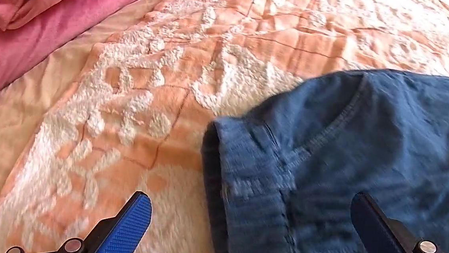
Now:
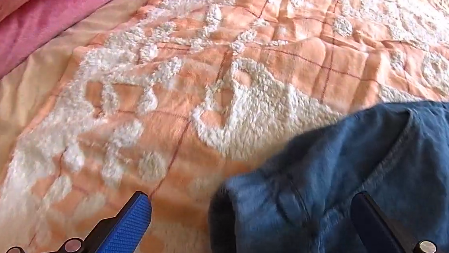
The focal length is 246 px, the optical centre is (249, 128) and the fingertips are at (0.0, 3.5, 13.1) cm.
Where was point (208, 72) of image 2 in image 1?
[204, 56]
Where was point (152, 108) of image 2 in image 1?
[160, 84]
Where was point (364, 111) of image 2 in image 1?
[326, 76]
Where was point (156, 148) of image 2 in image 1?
[163, 111]
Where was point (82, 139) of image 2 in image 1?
[103, 108]
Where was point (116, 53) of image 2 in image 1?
[130, 47]
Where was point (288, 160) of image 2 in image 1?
[262, 109]
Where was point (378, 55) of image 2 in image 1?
[344, 38]
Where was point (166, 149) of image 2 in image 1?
[171, 111]
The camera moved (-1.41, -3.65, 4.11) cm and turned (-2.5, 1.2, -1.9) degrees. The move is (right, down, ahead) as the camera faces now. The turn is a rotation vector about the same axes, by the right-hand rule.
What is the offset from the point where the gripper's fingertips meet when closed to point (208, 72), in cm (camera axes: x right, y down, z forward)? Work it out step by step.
In image 1: (204, 56)
Lens distortion: small
With the camera's turn undone = (204, 56) rotated by (2.5, -1.2, 1.9) degrees = (201, 42)
Shift in y = 42 − 72 = -30 px
Pixels from centre = 42 − 128 = -86 px
Depth = (focal length × move down − pixels from centre × move ahead) / shift = (246 × (-3.65) − (-86) × 4.11) / (-30) = (-897.9 − (-353.46)) / (-30) = -544.44 / (-30) = 18.1 cm
Right of the camera ≈ -3.1 cm
Down from the camera ≈ -4.3 cm
Offset = (right, down, depth) − fingertips = (-3.1, -4.3, 18.1) − (0.0, 3.5, 13.1) = (-3.1, -7.8, 5.0) cm
If I closed now, would that point be between the fingertips? no
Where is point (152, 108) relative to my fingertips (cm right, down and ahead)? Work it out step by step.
In image 1: (160, 84)
Lens distortion: small
With the camera's turn undone = (160, 84) rotated by (2.5, -1.2, 1.9) degrees = (155, 69)
Shift in y = 69 − 108 = -39 px
Pixels from centre = 69 − 128 = -59 px
Depth = (focal length × move down − pixels from centre × move ahead) / shift = (246 × (-3.65) − (-59) × 4.11) / (-39) = (-897.9 − (-242.49)) / (-39) = -655.41 / (-39) = 16.8 cm
Right of the camera ≈ -7.0 cm
Down from the camera ≈ -1.4 cm
Offset = (right, down, depth) − fingertips = (-7.0, -1.4, 16.8) − (0.0, 3.5, 13.1) = (-7.0, -4.9, 3.7) cm
If I closed now, would that point be between the fingertips? no
